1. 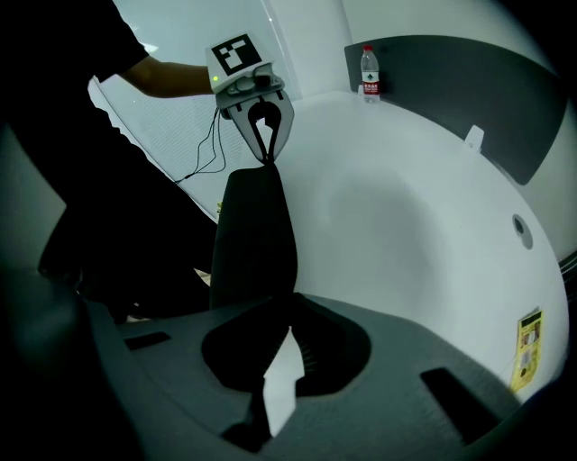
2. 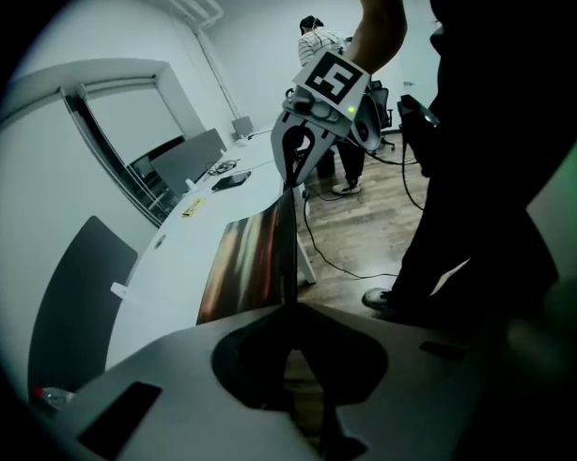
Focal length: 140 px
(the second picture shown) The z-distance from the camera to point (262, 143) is 81.6cm.
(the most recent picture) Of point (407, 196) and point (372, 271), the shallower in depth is point (372, 271).
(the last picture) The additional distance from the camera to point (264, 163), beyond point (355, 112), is 39.5cm.
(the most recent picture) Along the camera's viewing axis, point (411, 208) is 103.2cm out.
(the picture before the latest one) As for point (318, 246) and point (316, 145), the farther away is point (316, 145).
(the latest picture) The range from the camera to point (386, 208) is 113.3cm.
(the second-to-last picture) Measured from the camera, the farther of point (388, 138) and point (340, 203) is point (388, 138).
